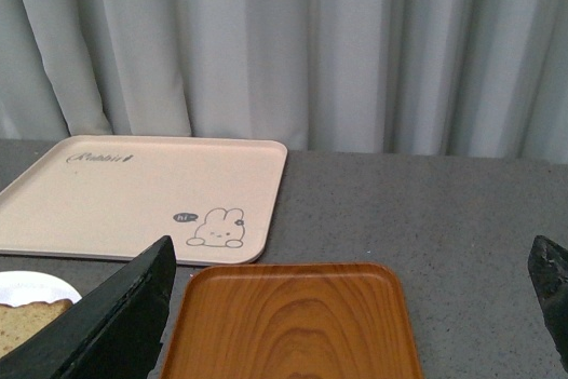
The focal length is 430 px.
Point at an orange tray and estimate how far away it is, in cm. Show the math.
Position in the image: (278, 334)
Edge pixels: (173, 333), (411, 333)
Apparent size = 411 − 173 = 238 px
Actual size ≈ 22.0 cm
Depth = focal length × actual size ÷ apparent size = 430 × 22.0 ÷ 238 = 39.7 cm
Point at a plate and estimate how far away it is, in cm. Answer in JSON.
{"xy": [11, 287], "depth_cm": 42.3}
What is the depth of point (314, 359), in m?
0.38
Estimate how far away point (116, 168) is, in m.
0.65
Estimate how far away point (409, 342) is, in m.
0.39
